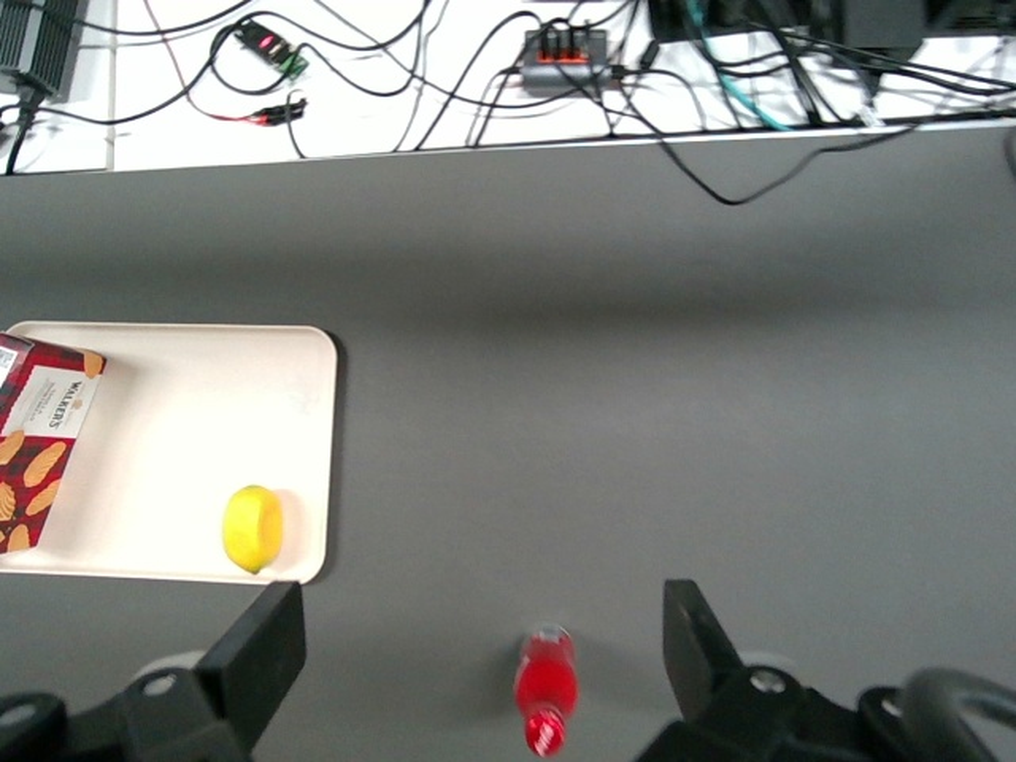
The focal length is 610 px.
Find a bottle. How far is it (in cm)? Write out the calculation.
Pixel: (546, 686)
Opposite edges: (515, 692), (578, 692)
Span in pixels = 578 - 515 = 63 px
True span ≈ 5.2 cm
Distance from the camera = focal length * true span / span in pixels = 610 * 5.2 / 63 = 50.3 cm
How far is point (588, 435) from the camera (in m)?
0.628
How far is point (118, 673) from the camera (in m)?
0.625
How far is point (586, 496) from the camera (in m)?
0.621
